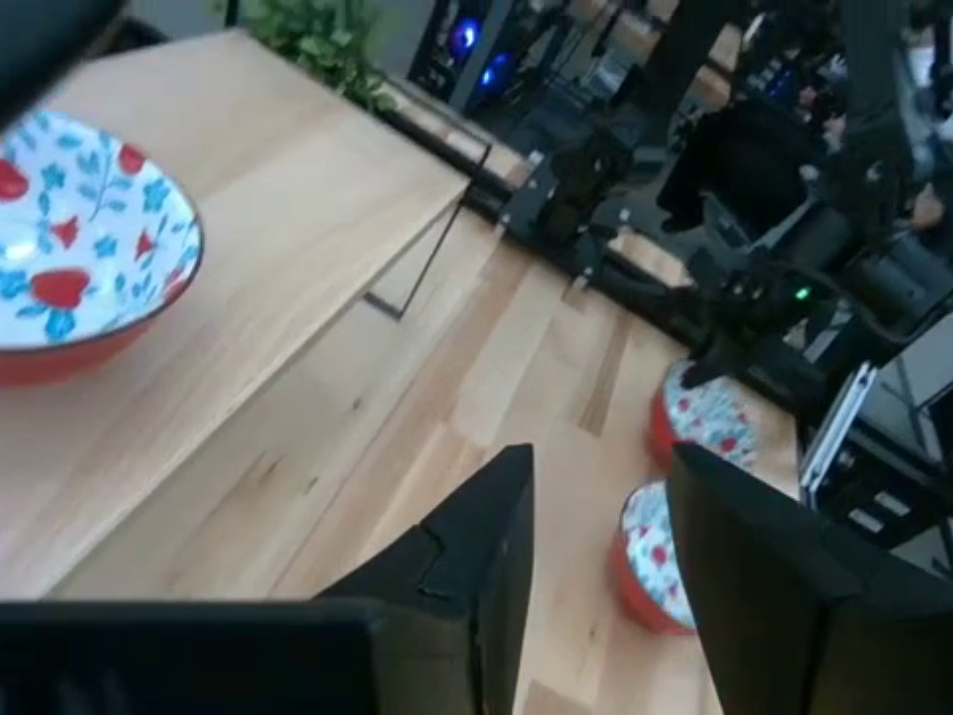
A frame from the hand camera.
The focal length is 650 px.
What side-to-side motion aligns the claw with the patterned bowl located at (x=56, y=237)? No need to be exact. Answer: 202 millimeters to the left
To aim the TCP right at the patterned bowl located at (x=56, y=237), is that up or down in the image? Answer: up
